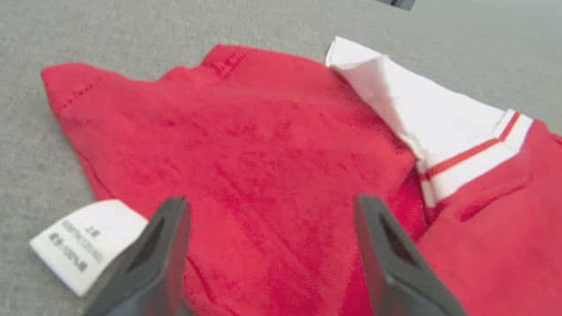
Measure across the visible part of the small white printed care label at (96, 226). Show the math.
Physical size ≈ 2.9 cm
Edges: (54, 272), (120, 201)
Apparent size = sqrt((120 - 54)^2 + (272 - 201)^2) = 97 px
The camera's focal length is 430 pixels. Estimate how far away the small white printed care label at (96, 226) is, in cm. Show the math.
Depth = focal length * physical size / apparent size = 430 * 2.9 / 97 = 12.9 cm
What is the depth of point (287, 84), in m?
0.21
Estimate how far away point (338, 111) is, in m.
0.18
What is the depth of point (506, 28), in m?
0.73
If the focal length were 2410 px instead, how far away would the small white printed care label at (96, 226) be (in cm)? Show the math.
Depth = focal length * physical size / apparent size = 2410 * 2.9 / 97 = 72.1 cm
